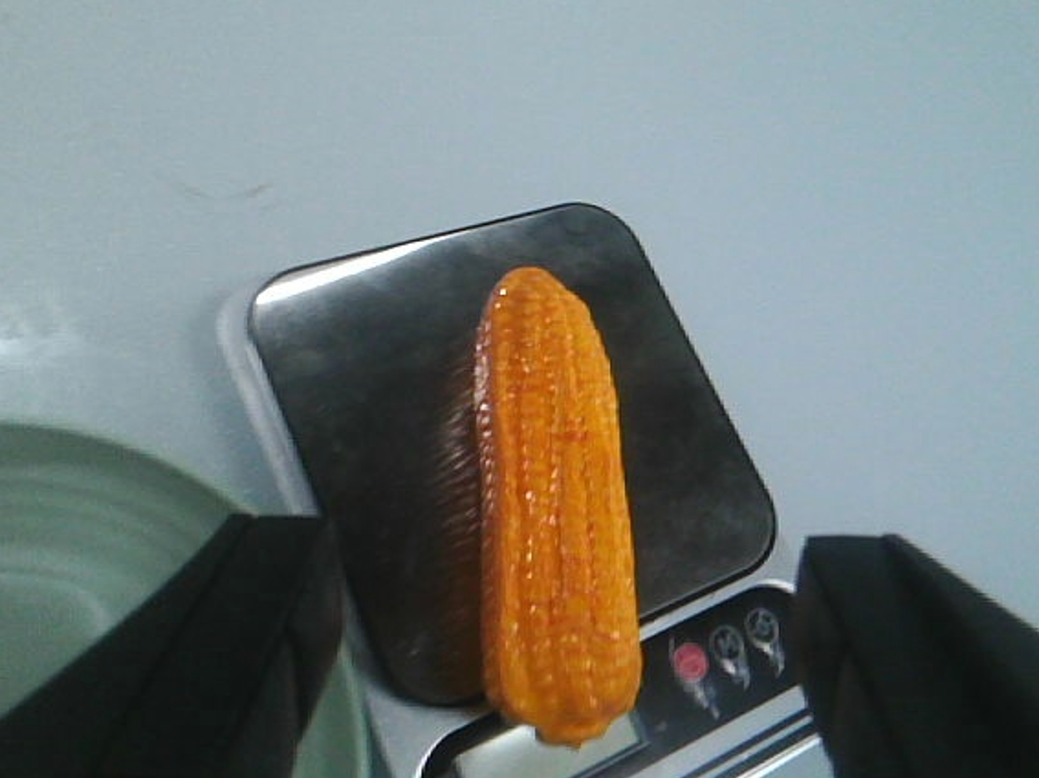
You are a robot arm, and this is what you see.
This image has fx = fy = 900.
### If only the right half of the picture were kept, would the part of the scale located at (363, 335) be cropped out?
yes

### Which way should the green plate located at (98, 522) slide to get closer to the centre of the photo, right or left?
right

